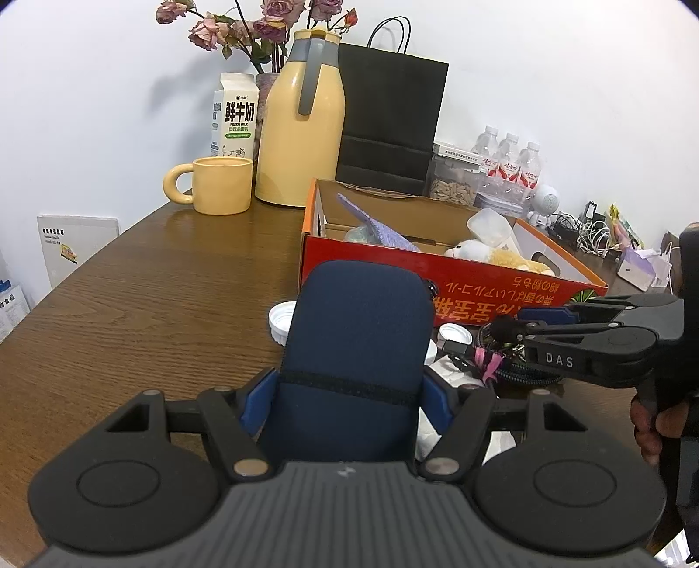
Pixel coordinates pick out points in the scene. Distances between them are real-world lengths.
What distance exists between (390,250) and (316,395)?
142mm

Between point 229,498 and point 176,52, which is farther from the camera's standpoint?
point 176,52

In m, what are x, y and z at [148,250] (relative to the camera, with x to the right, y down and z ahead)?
(-0.236, -0.049, 0.334)

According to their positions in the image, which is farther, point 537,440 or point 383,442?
point 383,442

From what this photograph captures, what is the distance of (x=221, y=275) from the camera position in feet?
1.024

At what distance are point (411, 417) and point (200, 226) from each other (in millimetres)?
396

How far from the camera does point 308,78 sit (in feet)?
1.313

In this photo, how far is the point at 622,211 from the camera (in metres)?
0.776

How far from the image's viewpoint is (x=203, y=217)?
1.456 feet

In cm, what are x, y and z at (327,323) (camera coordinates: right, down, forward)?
(-0.8, 1.4, 13.9)

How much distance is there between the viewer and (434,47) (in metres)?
0.596

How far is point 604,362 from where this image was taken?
0.125m

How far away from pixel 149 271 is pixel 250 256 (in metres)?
0.116

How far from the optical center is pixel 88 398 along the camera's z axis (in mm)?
154

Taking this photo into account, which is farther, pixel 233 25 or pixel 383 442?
pixel 233 25

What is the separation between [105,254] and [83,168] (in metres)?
0.723

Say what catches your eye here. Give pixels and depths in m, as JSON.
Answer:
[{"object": "yellow jug", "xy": [302, 131], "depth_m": 0.471}, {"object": "yellow mug", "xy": [223, 186], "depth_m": 0.438}, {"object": "black paper bag", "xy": [391, 118], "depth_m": 0.595}, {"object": "milk carton", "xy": [234, 116], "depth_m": 0.526}, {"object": "box", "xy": [441, 280], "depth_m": 0.258}, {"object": "navy blue zip case", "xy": [356, 345], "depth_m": 0.134}]

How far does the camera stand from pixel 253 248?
37.6 centimetres
